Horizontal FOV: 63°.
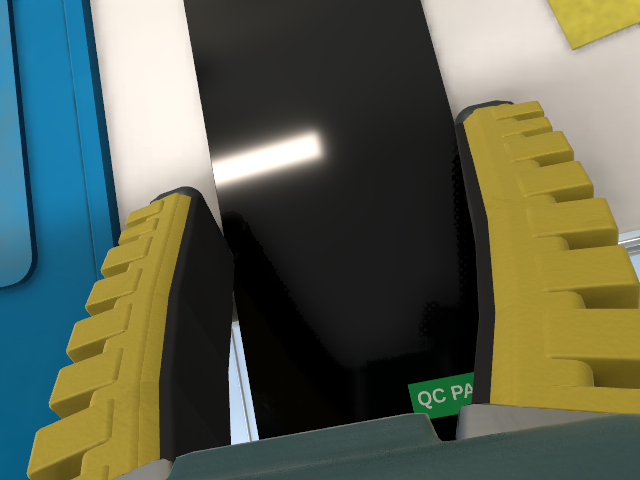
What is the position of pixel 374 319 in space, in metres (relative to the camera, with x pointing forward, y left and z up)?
(0.143, -0.015, -0.022)

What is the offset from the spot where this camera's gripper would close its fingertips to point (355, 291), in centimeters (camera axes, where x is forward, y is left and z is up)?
(0.5, -0.6, -2.4)

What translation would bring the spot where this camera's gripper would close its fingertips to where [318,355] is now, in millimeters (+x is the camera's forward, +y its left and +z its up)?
(5, 4, -42)

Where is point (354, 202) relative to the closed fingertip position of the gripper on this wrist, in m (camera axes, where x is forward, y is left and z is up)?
(0.009, -0.006, 0.001)

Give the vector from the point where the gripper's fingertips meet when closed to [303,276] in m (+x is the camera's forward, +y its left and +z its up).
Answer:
(0.009, 0.009, -0.021)

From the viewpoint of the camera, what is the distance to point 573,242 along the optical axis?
8.2cm

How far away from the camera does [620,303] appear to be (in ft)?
0.236

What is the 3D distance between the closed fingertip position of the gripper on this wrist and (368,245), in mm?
16

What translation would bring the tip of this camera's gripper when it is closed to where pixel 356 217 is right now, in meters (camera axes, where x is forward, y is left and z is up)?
(0.008, -0.006, -0.004)

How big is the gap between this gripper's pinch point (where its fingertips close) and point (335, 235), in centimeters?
1.2

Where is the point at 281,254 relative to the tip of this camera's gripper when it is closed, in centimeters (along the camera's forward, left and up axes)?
(1.2, 1.5, -1.4)

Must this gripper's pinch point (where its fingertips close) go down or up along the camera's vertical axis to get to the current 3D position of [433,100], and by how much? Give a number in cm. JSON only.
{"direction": "up", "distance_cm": 3.0}

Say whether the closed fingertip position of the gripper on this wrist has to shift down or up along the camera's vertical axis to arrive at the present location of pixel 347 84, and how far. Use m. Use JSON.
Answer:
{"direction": "up", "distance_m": 0.036}

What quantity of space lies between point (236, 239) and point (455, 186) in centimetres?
6.5

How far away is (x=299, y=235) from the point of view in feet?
0.496

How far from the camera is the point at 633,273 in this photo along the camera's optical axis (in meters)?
0.071

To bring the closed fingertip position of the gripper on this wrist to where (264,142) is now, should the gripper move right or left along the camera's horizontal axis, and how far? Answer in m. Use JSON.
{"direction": "left", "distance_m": 0.021}

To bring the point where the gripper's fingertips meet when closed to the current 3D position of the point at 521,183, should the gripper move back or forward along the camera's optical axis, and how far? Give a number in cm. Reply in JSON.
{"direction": "back", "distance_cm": 4.5}

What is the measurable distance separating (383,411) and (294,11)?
4.80 inches

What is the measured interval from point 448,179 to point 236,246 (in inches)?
2.52
